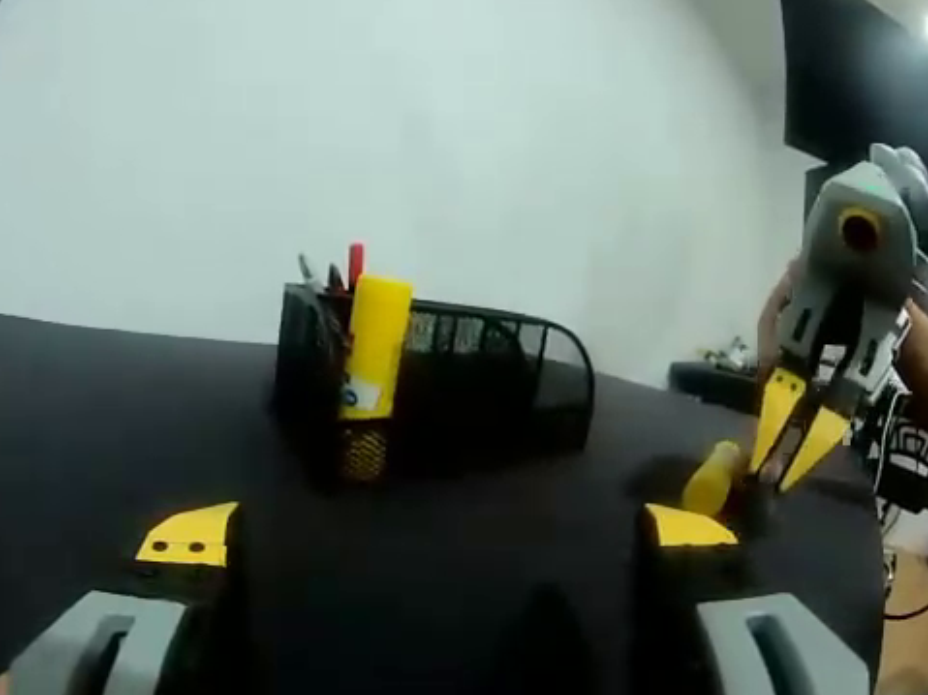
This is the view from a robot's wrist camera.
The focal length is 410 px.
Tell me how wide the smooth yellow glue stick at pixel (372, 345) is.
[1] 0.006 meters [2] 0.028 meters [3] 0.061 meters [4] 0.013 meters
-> 2
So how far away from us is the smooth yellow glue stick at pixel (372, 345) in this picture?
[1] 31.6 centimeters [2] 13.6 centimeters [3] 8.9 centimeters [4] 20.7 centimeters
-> 4
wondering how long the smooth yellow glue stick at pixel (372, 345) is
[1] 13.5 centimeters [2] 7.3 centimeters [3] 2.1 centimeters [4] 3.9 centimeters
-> 2
